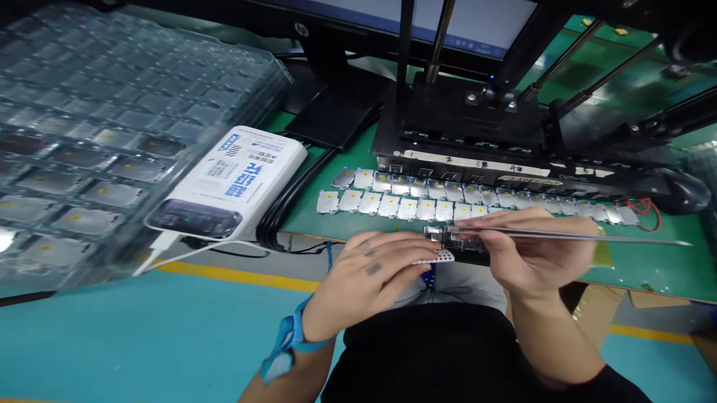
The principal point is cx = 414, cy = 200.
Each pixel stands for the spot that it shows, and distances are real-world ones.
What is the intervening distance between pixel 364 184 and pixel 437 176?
0.093m

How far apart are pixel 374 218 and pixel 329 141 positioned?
133mm

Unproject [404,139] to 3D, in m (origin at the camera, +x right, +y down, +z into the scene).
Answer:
(-0.010, -0.084, 0.182)

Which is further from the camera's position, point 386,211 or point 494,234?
point 386,211

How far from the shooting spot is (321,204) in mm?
195

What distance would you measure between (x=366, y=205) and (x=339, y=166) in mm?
76

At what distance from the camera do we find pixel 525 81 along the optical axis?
0.198 m

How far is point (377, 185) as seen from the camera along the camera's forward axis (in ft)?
0.699

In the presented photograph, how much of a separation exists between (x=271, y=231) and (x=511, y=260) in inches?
9.03

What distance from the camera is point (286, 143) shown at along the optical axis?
0.598 ft

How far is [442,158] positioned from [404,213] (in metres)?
0.091

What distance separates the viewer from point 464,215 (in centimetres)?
21.5

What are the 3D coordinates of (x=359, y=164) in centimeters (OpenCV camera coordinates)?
(-6.8, -6.0, 22.0)

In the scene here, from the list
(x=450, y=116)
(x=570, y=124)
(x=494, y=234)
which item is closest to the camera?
(x=494, y=234)

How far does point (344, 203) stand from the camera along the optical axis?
200 mm

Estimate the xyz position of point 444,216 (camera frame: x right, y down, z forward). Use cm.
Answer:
(3.6, 2.6, 21.0)

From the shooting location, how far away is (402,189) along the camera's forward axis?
0.216m

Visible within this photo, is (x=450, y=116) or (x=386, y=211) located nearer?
(x=450, y=116)

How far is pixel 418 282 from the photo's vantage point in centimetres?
42.1

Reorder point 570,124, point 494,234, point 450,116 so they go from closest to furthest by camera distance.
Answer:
point 494,234 → point 450,116 → point 570,124

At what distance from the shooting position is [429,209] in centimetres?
21.1

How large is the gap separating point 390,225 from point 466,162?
4.85 inches
